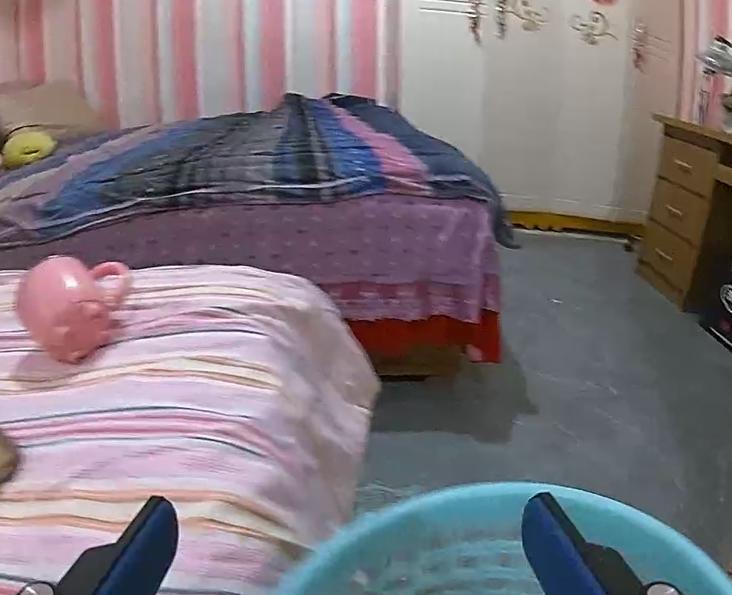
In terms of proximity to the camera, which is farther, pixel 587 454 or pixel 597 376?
pixel 597 376

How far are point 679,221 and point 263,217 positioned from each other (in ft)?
5.365

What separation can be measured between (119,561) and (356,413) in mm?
456

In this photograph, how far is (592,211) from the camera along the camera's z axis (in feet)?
7.762

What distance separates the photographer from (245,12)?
2367mm

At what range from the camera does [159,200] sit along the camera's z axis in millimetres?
877

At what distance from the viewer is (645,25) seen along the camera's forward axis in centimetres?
192.4

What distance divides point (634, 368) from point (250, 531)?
1.336 meters

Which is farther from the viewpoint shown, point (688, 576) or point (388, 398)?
point (388, 398)

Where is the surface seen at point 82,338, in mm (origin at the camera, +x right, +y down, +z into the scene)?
(-230, 27, 338)

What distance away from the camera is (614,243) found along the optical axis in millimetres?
2305

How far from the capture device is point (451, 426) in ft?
3.322

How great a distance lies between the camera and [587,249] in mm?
2161

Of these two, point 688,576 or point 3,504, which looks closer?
point 688,576

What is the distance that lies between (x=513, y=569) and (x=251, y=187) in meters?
0.814

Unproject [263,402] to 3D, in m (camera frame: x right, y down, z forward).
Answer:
(-0.070, 0.072, 0.317)

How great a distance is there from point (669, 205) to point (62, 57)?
3.403 m

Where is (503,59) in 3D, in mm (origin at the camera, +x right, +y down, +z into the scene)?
(658, -1163, 2024)

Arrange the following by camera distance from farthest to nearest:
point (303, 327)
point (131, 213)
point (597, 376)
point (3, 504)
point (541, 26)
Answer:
1. point (541, 26)
2. point (597, 376)
3. point (131, 213)
4. point (303, 327)
5. point (3, 504)

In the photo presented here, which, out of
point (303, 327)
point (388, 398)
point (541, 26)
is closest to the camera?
point (303, 327)

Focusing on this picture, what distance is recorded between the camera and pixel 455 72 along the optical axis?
204.8cm

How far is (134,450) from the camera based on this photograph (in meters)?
0.249

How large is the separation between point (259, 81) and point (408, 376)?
2170 mm
